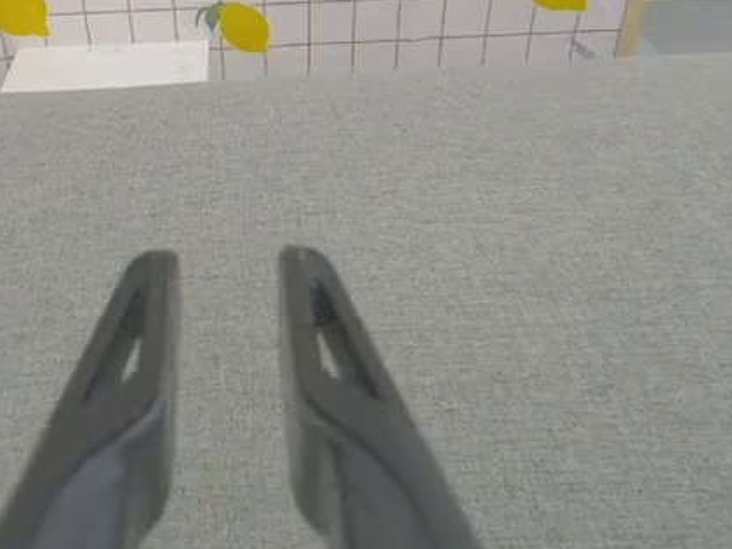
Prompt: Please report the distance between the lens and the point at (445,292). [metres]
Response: 0.305

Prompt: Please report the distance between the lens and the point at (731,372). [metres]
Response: 0.286

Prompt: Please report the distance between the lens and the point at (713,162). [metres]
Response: 0.377

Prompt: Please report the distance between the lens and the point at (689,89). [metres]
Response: 0.439

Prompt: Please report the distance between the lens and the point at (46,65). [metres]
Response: 0.880

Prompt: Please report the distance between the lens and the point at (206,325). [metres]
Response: 0.287

